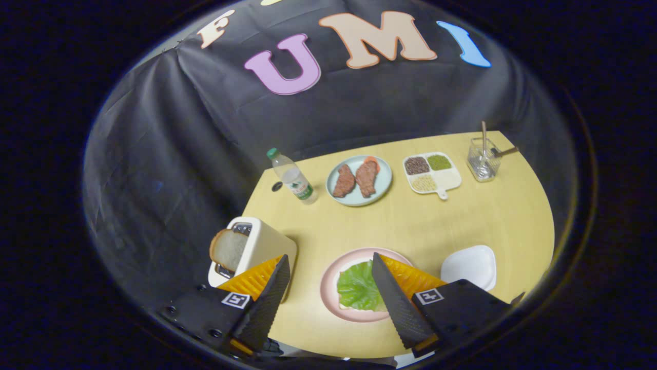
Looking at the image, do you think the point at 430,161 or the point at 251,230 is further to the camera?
the point at 430,161

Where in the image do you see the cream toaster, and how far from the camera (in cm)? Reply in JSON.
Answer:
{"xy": [264, 241], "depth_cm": 32.5}

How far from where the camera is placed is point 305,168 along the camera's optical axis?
28.17 inches

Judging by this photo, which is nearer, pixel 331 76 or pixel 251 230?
pixel 251 230

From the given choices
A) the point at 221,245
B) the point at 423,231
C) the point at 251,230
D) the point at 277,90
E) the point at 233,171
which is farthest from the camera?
the point at 233,171

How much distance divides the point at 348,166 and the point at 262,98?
515 mm

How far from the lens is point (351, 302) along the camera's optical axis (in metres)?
0.270

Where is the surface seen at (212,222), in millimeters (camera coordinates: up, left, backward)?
(-169, 585, -651)

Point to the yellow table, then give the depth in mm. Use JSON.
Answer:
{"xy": [462, 221], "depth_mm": 320}

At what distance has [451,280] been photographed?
0.779ft

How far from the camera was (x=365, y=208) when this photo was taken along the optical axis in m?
0.468

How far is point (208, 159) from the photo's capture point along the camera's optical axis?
2.106 feet

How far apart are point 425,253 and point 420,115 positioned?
0.611 m

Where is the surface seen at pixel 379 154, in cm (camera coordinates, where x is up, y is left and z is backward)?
(16.0, -17.4, -60.8)

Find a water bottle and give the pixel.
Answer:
(293, 177)

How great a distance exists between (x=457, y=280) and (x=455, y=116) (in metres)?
0.706

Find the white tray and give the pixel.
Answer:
[469, 265]

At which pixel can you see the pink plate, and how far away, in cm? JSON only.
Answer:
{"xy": [328, 285], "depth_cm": 33.0}

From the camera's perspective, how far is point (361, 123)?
670 mm

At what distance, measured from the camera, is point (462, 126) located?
1.741 ft

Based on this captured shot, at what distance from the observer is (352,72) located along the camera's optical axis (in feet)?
1.556

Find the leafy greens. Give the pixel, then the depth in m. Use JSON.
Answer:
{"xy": [358, 288], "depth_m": 0.291}

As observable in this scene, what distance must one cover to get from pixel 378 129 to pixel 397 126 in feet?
0.283
